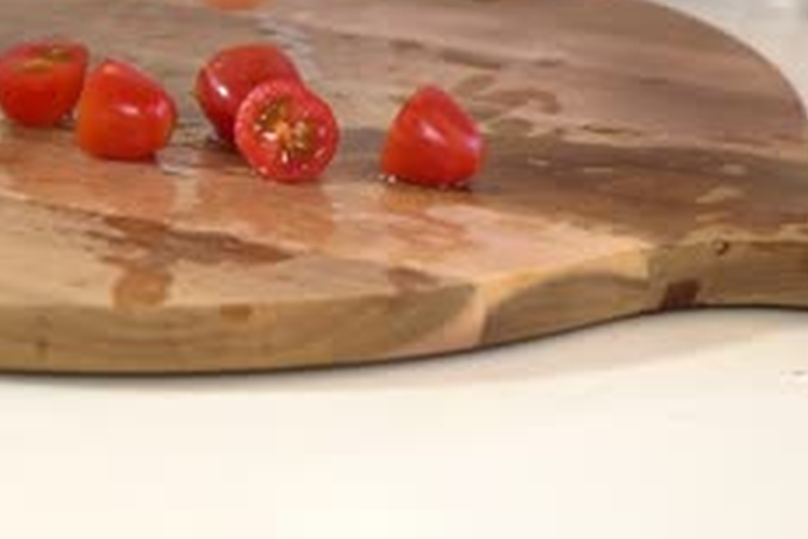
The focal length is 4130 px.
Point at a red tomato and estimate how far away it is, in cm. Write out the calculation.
Location: (239, 82)
Opposite edges: (204, 110), (281, 50)
Span in the image = √((281 - 204)² + (110 - 50)²) = 98 px
Actual span ≈ 2.4 cm
Depth = focal length × actual span / span in the image = 4130 × 2.4 / 98 = 101.1 cm
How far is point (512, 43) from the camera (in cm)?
111.3
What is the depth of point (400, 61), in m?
1.10
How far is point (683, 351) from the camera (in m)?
0.92
